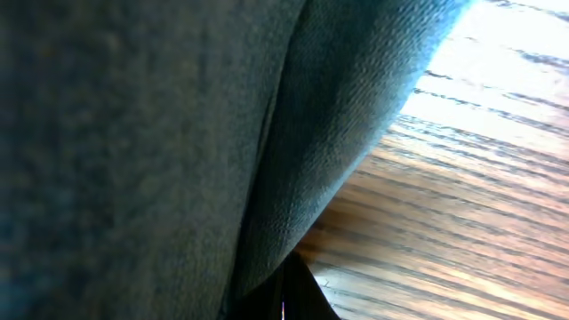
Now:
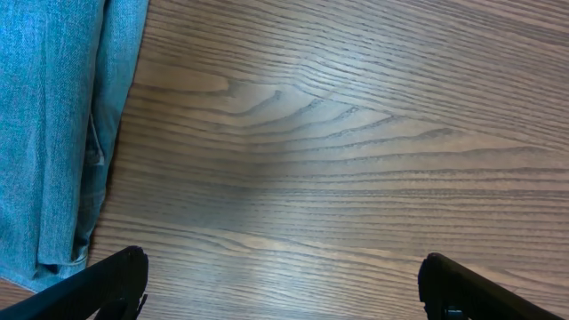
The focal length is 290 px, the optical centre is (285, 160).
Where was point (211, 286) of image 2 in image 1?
out of view
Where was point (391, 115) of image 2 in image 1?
out of view
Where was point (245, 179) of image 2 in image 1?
out of view
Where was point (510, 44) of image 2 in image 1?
out of view
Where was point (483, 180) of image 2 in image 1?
out of view
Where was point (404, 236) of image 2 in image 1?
out of view
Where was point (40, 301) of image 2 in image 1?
on the gripper
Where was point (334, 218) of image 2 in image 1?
out of view
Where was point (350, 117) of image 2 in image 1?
out of view
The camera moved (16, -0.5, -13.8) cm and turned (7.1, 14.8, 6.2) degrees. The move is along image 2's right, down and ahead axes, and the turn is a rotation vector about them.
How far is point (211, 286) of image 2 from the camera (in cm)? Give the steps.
Same point in image 1: out of view, so can't triangulate
Depth ≈ 25.5 cm
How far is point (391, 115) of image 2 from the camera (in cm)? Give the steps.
Same point in image 1: out of view, so can't triangulate
Depth ≈ 23.3 cm
